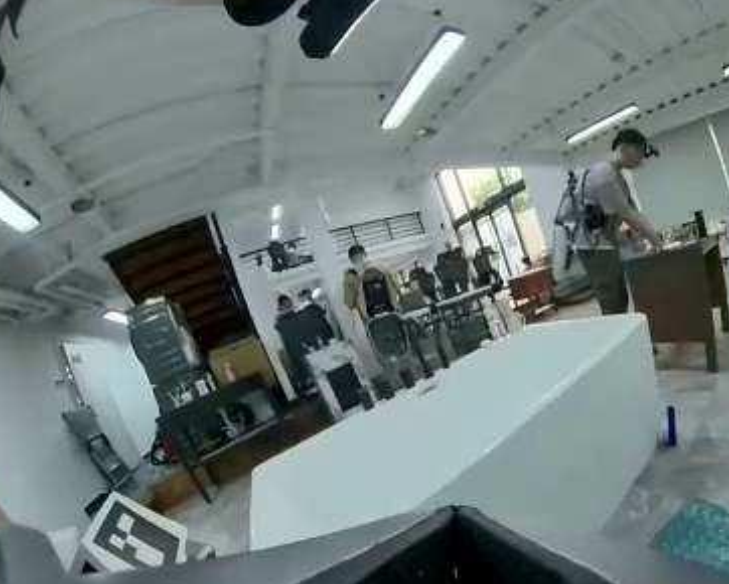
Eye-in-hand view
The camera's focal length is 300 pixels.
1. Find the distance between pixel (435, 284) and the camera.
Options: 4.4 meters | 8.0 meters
4.4 meters
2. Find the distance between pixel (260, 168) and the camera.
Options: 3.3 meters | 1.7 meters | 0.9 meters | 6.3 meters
3.3 meters
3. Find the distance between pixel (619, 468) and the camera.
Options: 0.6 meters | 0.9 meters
0.6 meters
